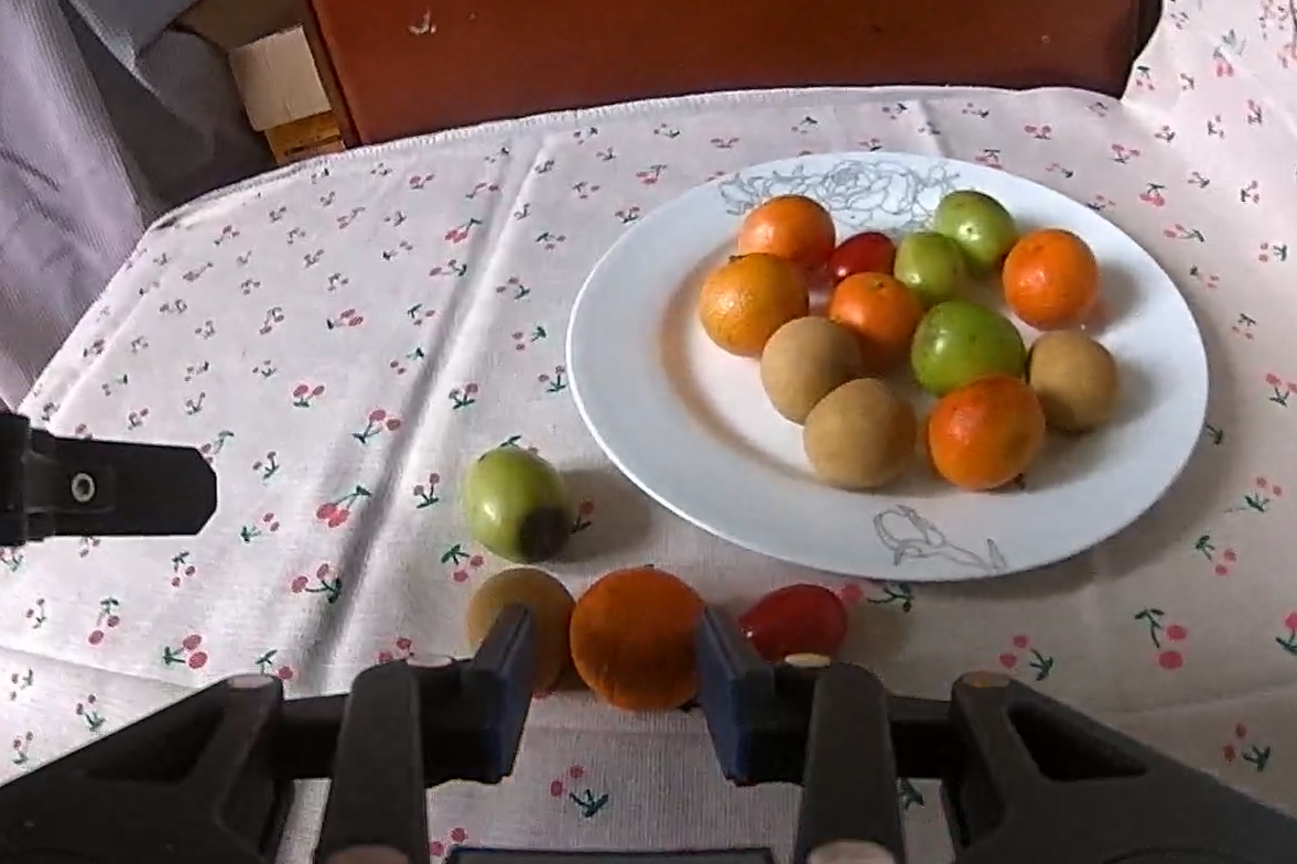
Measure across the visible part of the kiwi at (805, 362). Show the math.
Real size: about 2.9 cm
Endpoints: (767, 395), (847, 328)
Size in the image = sqrt((847 - 767)^2 + (395 - 328)^2) = 104 px
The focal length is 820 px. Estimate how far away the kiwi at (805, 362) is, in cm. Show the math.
Distance from the camera = focal length * real size / size in the image = 820 * 2.9 / 104 = 22.9 cm
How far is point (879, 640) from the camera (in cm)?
18.2
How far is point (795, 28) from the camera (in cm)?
36.2
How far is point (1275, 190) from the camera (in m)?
0.24
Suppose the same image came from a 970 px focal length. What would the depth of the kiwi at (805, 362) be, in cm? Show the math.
Distance from the camera = focal length * real size / size in the image = 970 * 2.9 / 104 = 27.0 cm
